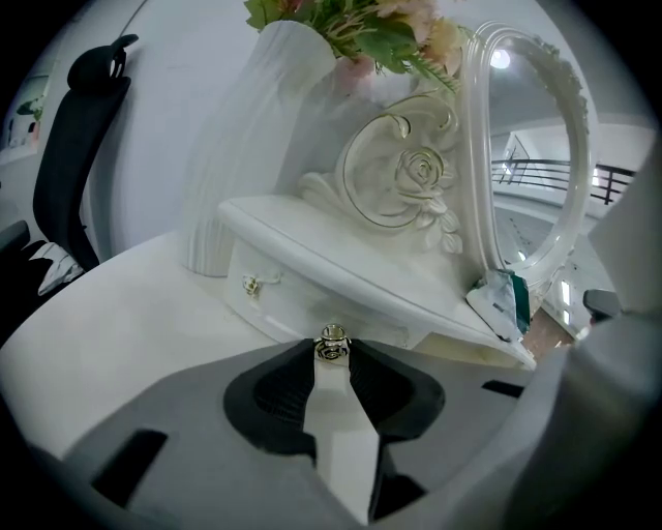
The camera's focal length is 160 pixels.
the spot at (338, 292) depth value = 8 centimeters
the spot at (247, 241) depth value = 8 centimeters
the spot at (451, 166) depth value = 15 centimeters
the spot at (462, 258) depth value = 20 centimeters
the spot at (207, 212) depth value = 11 centimeters
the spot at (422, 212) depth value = 18 centimeters
